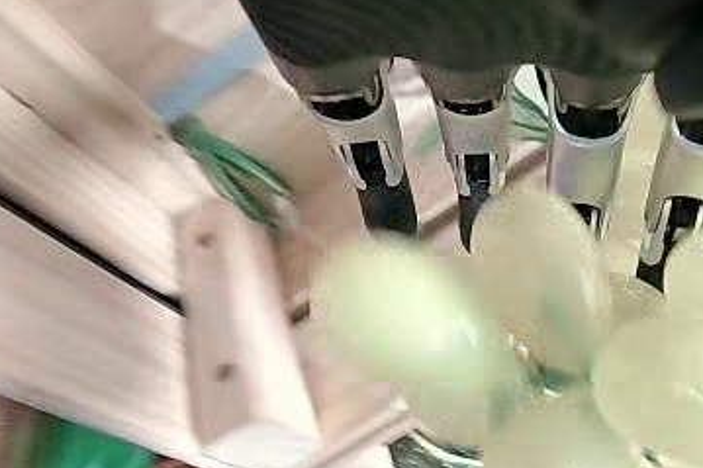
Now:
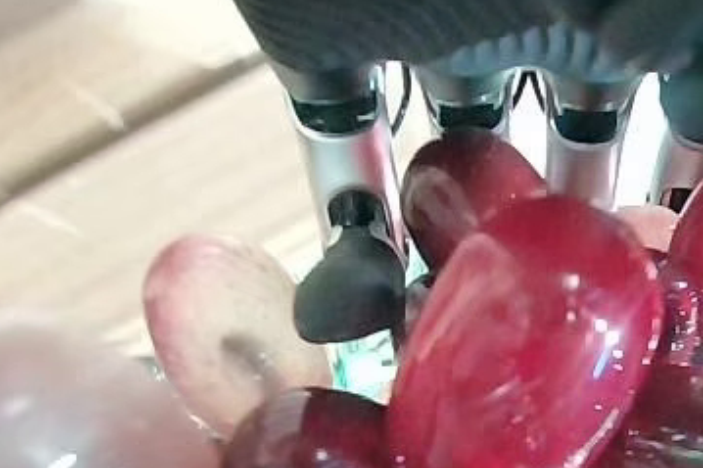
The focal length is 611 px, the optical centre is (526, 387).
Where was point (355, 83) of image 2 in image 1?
on the gripper
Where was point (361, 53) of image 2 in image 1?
on the gripper
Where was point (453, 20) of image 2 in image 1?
on the gripper
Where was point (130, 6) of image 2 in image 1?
hidden
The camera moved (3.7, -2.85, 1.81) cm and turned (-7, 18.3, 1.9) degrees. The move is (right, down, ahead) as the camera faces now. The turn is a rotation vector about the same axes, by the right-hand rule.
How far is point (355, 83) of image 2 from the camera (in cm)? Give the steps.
Match in image 1: it moves with the camera, so can't triangulate
Estimated depth ~ 10.3 cm
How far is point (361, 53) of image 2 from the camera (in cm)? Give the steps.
Match in image 1: it moves with the camera, so can't triangulate
Estimated depth ~ 7.7 cm
